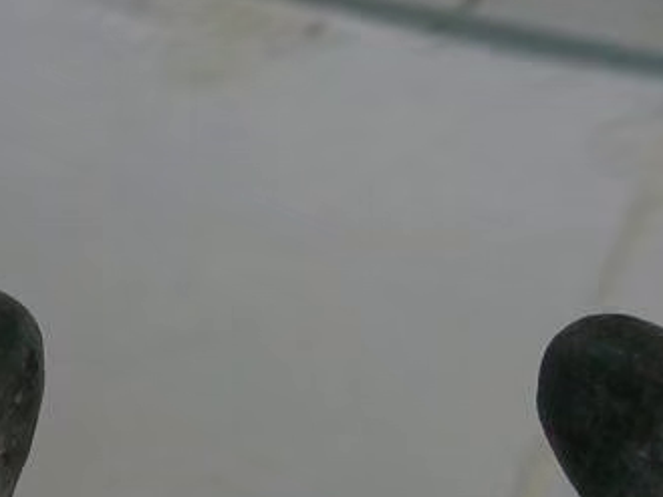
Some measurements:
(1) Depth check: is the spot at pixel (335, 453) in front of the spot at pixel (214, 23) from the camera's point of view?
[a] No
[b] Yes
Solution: a
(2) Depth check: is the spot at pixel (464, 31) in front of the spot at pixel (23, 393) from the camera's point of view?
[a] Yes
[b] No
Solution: b
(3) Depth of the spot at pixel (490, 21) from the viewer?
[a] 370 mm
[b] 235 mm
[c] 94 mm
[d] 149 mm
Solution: a
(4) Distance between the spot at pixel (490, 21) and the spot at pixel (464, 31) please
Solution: 12 mm
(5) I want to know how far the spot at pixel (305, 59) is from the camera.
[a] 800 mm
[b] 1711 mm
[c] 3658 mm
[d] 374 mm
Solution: d
